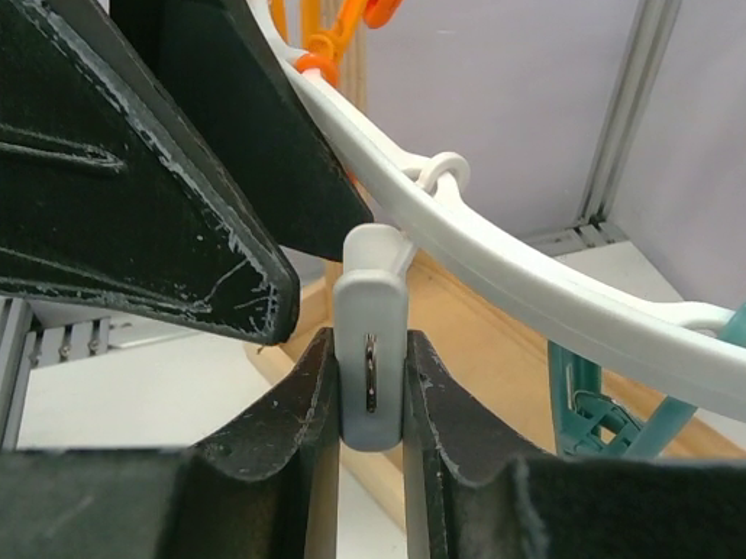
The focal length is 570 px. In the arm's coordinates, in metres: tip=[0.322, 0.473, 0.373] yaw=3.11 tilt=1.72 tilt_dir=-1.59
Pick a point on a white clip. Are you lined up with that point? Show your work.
White clip: pixel (368, 294)
Going straight down, the gripper lands at: (375, 343)
Error right in the picture ≈ -0.002 m
Error up in the picture ≈ -0.022 m, after correcting for the viewing angle (in raw pixels, the point is above the landing spot)
Picture right, in the arm's axes = (cos(yaw), sin(yaw)) = (cos(3.11), sin(3.11)) = (-1.000, 0.032)
Picture up, in the arm's axes = (-sin(yaw), cos(yaw)) = (-0.032, -1.000)
Move = error right * picture right + error up * picture up = -0.002 * (-1.000, 0.032) + (-0.022) * (-0.032, -1.000) = (0.003, 0.022) m
Goal = tip + move = (0.322, 0.473) + (0.003, 0.022) = (0.325, 0.495) m
Length of the move = sqrt(0.003^2 + 0.022^2) = 0.022 m
Lined up (within 0.02 m)? 0.022 >= 0.02, so no
